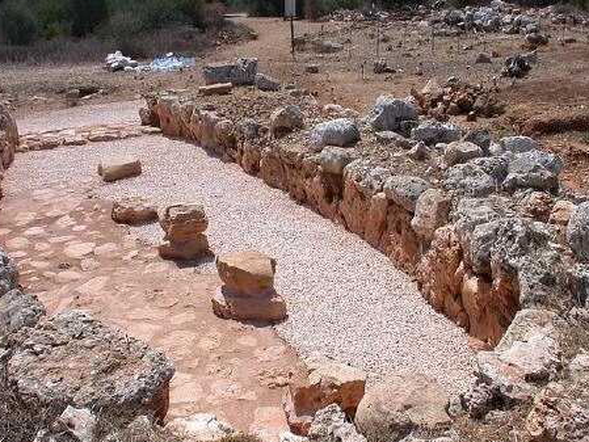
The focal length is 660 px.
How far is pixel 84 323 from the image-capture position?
13.0 feet

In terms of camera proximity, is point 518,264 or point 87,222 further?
point 87,222

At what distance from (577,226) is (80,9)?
25031mm

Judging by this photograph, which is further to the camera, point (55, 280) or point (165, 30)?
point (165, 30)

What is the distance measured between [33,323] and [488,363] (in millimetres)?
2797

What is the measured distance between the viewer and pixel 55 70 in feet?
61.9

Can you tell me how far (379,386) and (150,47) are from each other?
1947cm

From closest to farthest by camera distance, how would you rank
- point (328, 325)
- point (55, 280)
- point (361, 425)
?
1. point (361, 425)
2. point (328, 325)
3. point (55, 280)

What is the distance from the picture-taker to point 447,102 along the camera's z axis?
40.4 ft

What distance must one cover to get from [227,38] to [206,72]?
12326 mm

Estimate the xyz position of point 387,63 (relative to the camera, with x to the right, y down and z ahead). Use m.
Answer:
(2.54, -4.29, 17.82)

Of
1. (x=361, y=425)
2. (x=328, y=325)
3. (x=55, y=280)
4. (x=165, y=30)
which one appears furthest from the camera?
(x=165, y=30)

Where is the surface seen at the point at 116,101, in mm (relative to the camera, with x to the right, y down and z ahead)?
(-3950, -2650, 14764)

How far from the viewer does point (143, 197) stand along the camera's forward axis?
7991mm

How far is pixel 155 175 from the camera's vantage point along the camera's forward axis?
9.42 m

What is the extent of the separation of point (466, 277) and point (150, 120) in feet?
28.2

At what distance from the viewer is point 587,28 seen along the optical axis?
81.1 feet

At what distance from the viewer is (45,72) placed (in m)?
18.3

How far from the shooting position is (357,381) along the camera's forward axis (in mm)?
3850

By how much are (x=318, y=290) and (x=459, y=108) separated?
752 cm

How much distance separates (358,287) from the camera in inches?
232

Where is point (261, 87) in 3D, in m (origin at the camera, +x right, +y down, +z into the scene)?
(-0.63, -2.57, 12.68)

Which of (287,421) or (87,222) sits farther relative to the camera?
(87,222)
